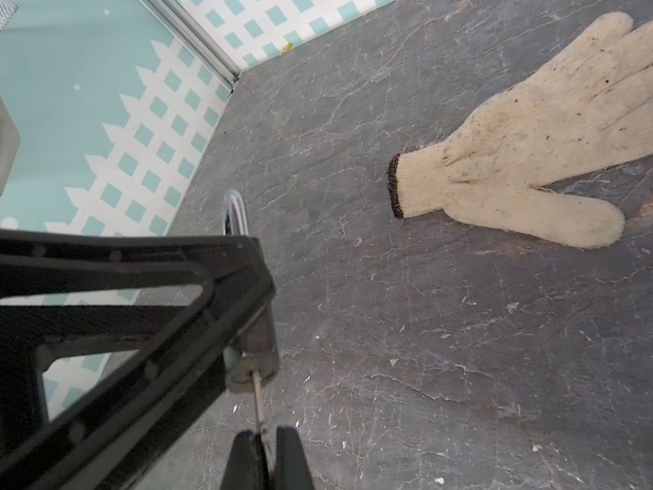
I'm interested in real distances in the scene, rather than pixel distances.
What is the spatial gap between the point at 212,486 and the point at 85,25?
662 millimetres

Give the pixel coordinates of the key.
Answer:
(258, 400)

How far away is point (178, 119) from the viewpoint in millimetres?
736

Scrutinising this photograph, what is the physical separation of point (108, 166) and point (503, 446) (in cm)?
65.3

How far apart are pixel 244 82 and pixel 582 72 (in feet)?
1.790

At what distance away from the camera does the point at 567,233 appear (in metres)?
0.284

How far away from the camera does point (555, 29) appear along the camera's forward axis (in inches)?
14.45

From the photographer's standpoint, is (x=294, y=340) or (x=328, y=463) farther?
(x=294, y=340)

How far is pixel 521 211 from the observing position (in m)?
0.307

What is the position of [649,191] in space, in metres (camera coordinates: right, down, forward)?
(0.191, -0.031, 0.274)

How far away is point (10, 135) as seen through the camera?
129 millimetres

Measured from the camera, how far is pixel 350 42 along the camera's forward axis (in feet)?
1.837

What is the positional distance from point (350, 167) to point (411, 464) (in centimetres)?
26.9

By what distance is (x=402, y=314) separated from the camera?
0.330m

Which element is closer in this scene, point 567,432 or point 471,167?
point 567,432

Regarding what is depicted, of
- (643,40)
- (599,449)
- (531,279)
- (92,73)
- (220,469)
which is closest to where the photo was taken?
(599,449)

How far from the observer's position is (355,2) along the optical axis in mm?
606

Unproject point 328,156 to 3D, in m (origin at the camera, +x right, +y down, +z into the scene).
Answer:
(-0.002, -0.098, 0.476)
